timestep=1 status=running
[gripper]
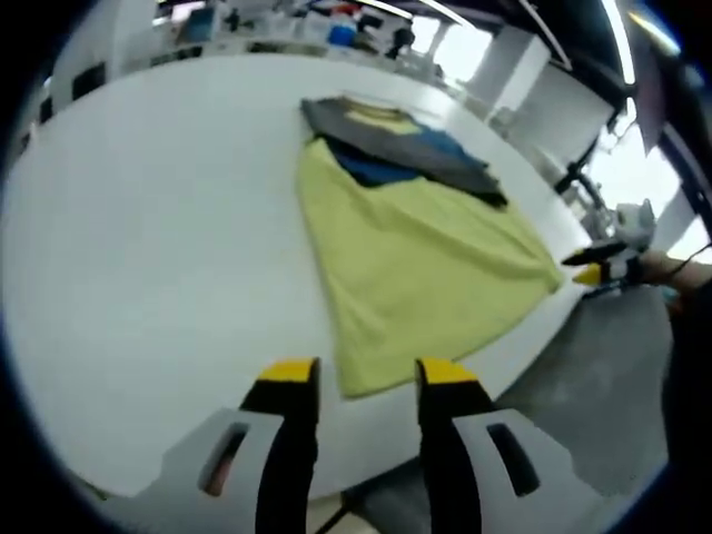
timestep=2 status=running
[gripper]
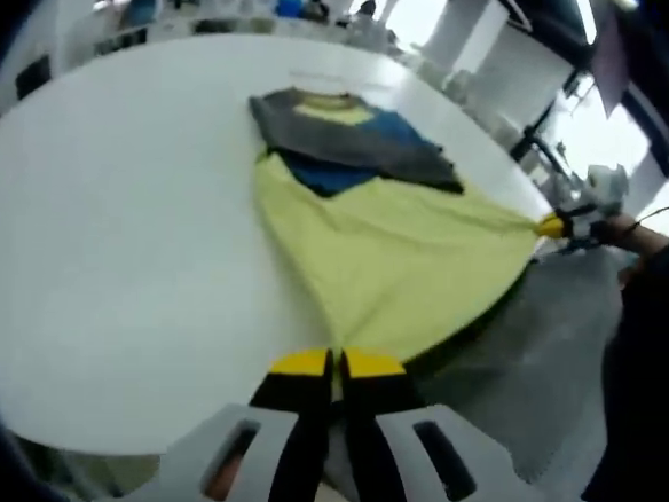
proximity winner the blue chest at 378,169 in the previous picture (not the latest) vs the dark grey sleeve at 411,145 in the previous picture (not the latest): the blue chest
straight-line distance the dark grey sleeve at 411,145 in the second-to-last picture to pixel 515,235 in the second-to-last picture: 20.1 centimetres
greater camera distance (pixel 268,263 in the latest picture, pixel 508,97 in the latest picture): pixel 508,97 in the latest picture
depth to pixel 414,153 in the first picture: 30.7 centimetres
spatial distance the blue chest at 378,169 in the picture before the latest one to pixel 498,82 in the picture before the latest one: 459.8 centimetres
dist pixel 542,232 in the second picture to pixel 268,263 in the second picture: 40.0 centimetres
